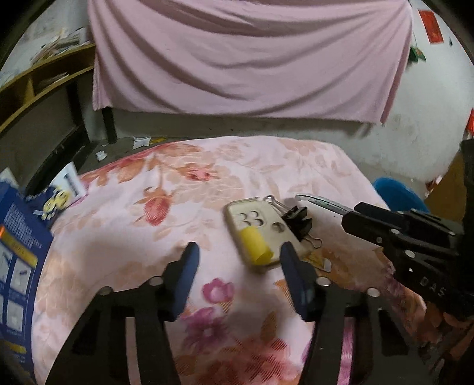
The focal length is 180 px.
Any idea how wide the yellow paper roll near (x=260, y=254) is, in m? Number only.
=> 0.015
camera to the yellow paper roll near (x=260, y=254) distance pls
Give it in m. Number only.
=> 0.121
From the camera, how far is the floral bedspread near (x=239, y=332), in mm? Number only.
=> 89
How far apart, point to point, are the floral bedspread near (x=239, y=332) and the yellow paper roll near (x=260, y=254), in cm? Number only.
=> 5.5
